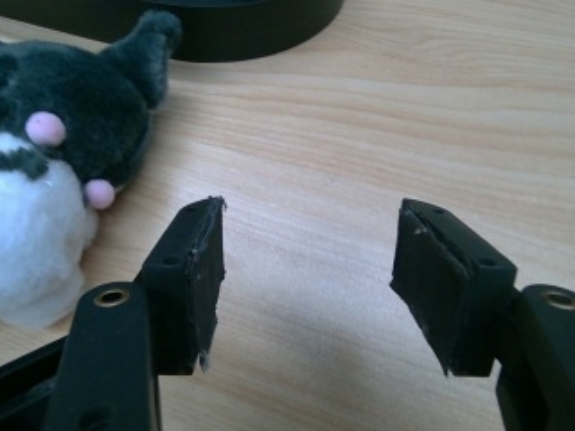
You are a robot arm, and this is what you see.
the black-and-white plush toy located at x=13, y=169 depth value: 4.1 inches
depth to the spot at pixel x=166, y=354: 2.7 inches
distance the spot at pixel x=473, y=123 to the spot at pixel x=398, y=307: 3.9 inches
depth at the spot at pixel x=398, y=307: 5.3 inches
range to the spot at pixel x=473, y=123: 7.2 inches
farther from lens, the spot at pixel x=354, y=178 or the spot at pixel x=469, y=352: the spot at pixel x=354, y=178
